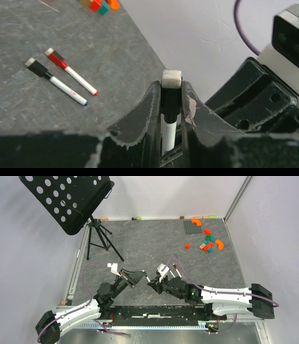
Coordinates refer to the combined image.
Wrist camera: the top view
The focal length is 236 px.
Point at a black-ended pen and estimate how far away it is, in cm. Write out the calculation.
Position in the image: (56, 85)
Opposite edges: (27, 61), (86, 105)
Span in pixels = sqrt((86 - 27)^2 + (105 - 61)^2) = 74 px
Real span ≈ 11.1 cm
Depth = focal length * real span / span in pixels = 236 * 11.1 / 74 = 35.4 cm
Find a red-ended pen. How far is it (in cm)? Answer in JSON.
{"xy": [71, 73], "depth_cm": 40.5}
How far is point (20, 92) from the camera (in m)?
0.312
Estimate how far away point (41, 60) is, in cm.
37.3
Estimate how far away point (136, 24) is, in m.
0.849
